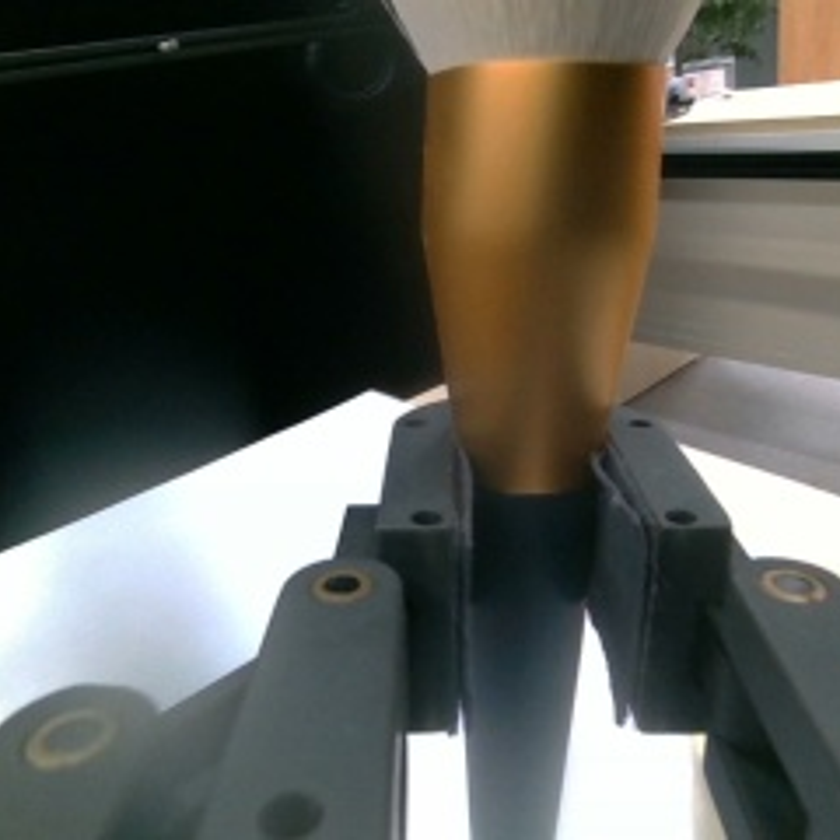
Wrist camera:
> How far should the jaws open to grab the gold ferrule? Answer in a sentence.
The breadth of the gold ferrule is about 2.3 centimeters.
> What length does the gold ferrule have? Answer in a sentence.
Along its longest axis, the gold ferrule measures 4.5 centimeters.
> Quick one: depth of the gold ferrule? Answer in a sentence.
In camera coordinates, the gold ferrule has a depth of 7.2 centimeters.
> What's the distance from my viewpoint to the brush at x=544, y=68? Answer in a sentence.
The brush at x=544, y=68 sits 7.0 centimeters from the camera.
